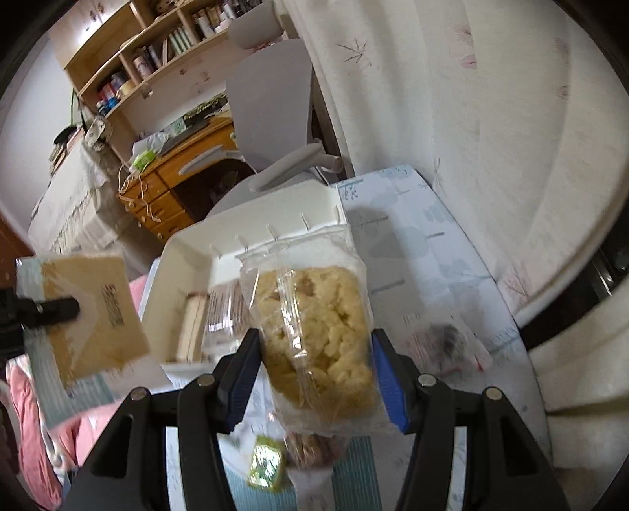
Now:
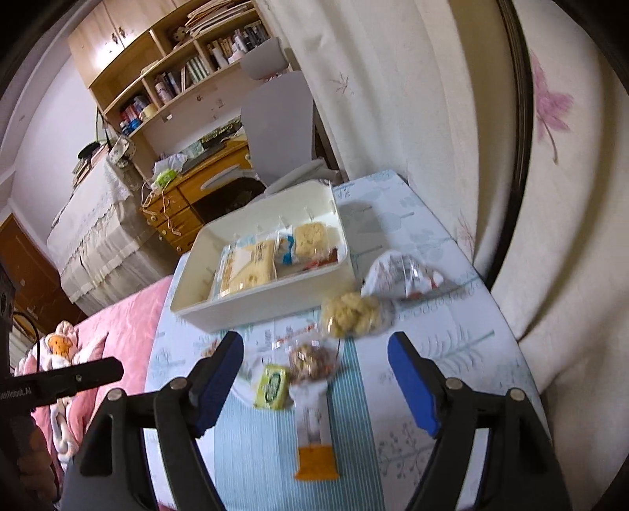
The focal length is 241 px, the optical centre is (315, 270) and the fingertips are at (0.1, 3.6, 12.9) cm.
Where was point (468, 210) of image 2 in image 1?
[539, 269]
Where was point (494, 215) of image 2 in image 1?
[564, 279]
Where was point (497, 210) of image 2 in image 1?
[571, 275]
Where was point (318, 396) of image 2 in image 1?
[322, 483]
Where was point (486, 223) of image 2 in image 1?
[551, 284]
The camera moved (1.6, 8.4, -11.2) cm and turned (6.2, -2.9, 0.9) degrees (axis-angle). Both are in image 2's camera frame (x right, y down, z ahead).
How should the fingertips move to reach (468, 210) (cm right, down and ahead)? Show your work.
Same point in image 1: (539, 269)
Lens distortion: too large to triangulate
Depth ≈ 24.5 cm
Right of the camera ≈ 18.7 cm
Down from the camera ≈ -7.4 cm
From the fingertips = (right, down, depth) - fingertips = (18.7, -7.4, 24.5) - (0.1, 3.6, 12.9) = (18.6, -11.0, 11.6) cm
Between the fingers? no
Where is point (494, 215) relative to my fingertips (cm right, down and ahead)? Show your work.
Same point in image 1: (564, 279)
Lens distortion: too large to triangulate
Depth ≈ 22.7 cm
Right of the camera ≈ 21.6 cm
Down from the camera ≈ -6.7 cm
From the fingertips = (right, down, depth) - fingertips = (21.6, -6.7, 22.7) - (0.1, 3.6, 12.9) = (21.5, -10.3, 9.8) cm
Between the fingers? no
